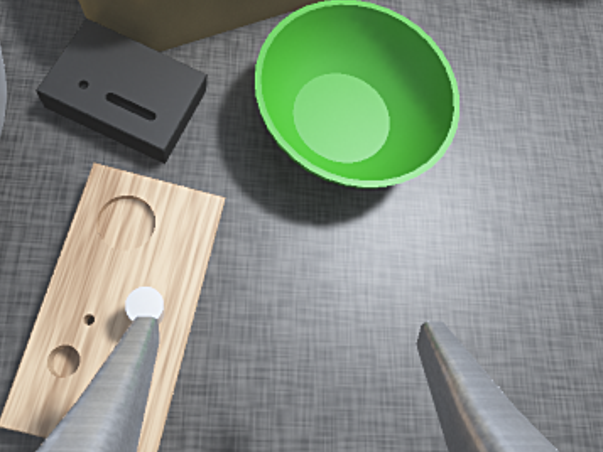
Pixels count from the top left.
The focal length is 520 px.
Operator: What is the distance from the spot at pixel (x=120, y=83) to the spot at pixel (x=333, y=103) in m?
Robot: 0.111 m
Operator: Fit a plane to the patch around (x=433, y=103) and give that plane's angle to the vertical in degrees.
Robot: 29 degrees
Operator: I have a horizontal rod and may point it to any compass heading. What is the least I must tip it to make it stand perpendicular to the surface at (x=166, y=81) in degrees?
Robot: 90 degrees
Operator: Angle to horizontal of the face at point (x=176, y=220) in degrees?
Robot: 0 degrees
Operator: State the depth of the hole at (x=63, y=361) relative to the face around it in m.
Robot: 0.010 m
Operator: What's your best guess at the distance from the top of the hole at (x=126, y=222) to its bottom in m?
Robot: 0.004 m
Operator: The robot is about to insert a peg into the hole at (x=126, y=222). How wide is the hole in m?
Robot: 0.026 m
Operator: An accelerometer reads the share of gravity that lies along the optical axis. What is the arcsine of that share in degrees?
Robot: 69 degrees
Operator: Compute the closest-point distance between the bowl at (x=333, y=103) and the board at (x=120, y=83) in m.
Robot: 0.027 m
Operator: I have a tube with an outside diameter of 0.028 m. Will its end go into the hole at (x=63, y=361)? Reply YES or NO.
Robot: NO
